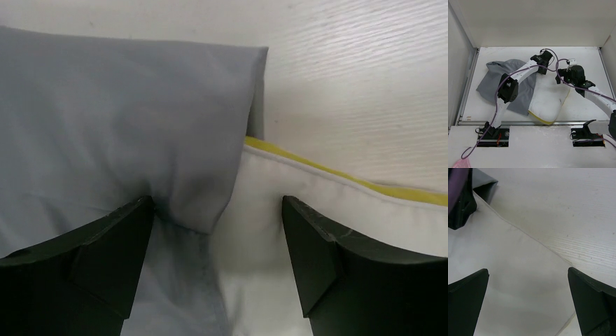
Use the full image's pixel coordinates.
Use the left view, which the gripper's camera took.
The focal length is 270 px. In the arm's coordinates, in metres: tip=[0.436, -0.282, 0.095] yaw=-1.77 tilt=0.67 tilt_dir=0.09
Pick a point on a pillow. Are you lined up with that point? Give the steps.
Pillow: pixel (262, 203)
Going straight down, the gripper lands at: (217, 198)
Error right in the image ≈ 0.025 m
Error up in the image ≈ -0.002 m
Image right, in the arm's axes = (cos(yaw), sin(yaw)) = (cos(-1.77), sin(-1.77)) = (-0.198, -0.980)
Image up, in the arm's axes = (-sin(yaw), cos(yaw)) = (0.980, -0.198)
Move = error right * image right + error up * image up = 0.025 * (-0.198, -0.980) + (-0.002) * (0.980, -0.198) = (-0.007, -0.024) m
New position = tip + move = (0.436, -0.282) + (-0.007, -0.024) = (0.429, -0.306) m
Distance to move = sqrt((-0.007)^2 + (-0.024)^2) = 0.025 m
Lined up (within 0.02 m)? 0.025 >= 0.02, so no
